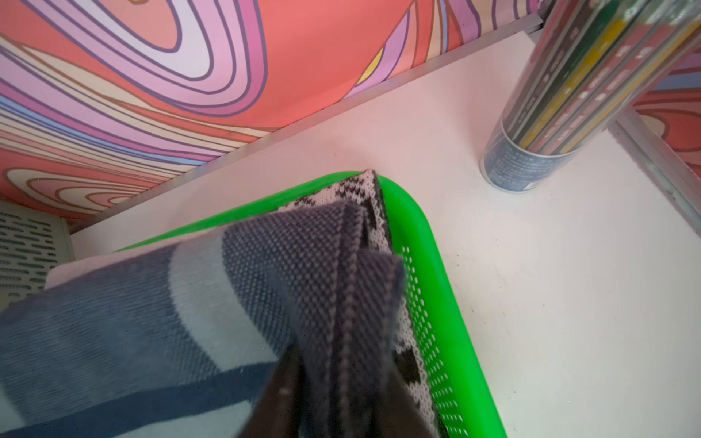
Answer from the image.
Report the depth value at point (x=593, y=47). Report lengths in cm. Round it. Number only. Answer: 12
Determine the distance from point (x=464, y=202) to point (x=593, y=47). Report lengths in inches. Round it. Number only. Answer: 6
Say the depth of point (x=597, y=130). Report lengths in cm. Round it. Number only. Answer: 17
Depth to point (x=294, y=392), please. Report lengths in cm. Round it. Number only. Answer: 7
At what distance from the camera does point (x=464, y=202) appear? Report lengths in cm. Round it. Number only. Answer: 27
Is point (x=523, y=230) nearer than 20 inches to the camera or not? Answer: yep
